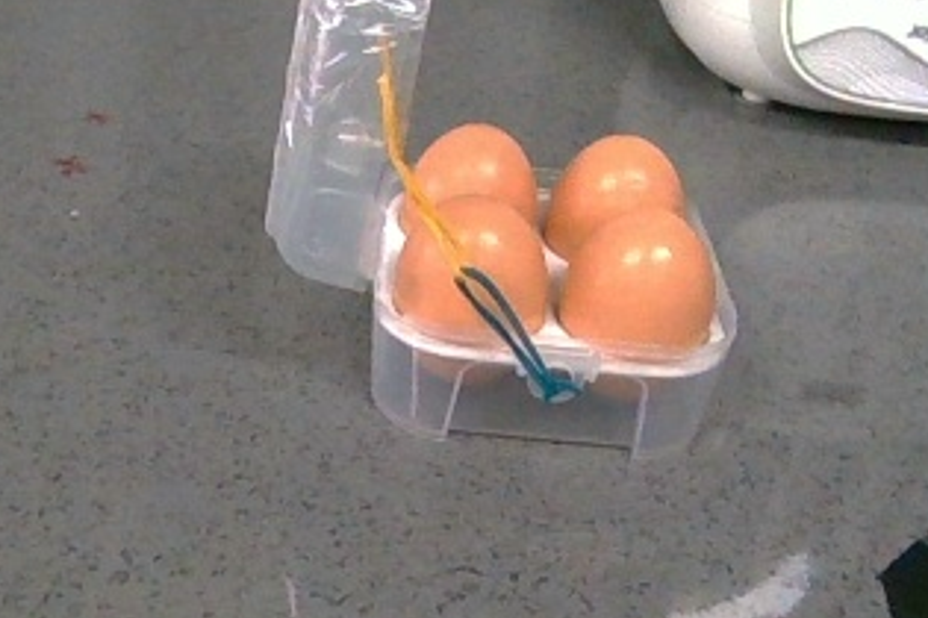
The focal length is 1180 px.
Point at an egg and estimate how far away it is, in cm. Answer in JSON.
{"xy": [620, 172], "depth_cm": 34.9}
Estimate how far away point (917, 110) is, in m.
0.501
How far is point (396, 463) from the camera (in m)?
0.321
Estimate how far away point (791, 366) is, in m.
0.372
